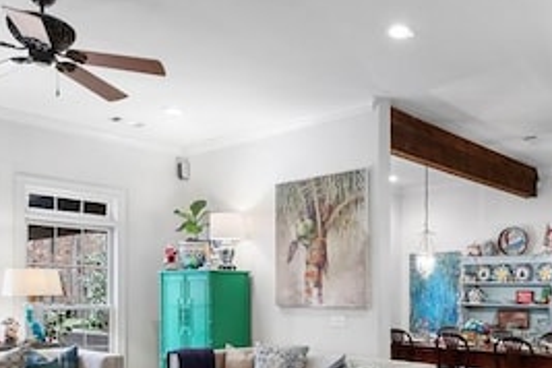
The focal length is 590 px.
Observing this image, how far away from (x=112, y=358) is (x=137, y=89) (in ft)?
7.25

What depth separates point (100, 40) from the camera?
4468 mm

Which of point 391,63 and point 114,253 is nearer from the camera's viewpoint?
point 391,63

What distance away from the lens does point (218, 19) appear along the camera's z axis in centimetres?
394

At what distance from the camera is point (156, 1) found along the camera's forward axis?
3.80m

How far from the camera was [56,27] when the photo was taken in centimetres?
365

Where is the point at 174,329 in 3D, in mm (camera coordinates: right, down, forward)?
(-998, 1518, 6342)

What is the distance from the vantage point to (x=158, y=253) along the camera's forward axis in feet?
23.4

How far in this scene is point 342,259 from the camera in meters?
5.32

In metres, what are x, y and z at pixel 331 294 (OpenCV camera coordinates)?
(0.51, 1.01, 5.37)

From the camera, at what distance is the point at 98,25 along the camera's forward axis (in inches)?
166

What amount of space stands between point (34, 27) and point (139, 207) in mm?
3727

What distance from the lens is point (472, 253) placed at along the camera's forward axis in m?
7.75

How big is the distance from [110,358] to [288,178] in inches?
90.0

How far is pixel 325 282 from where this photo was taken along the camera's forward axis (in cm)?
545

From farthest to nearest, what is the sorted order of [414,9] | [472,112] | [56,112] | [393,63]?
[56,112]
[472,112]
[393,63]
[414,9]

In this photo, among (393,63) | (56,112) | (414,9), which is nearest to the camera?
(414,9)

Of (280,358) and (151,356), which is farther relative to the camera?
(151,356)

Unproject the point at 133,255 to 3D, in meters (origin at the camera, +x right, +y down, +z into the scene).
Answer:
(-1.47, 0.82, 6.94)

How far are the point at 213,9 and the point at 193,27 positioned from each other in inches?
12.9

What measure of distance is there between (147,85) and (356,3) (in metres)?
2.30

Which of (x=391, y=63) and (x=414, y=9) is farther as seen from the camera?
(x=391, y=63)

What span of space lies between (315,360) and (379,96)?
2.25 m
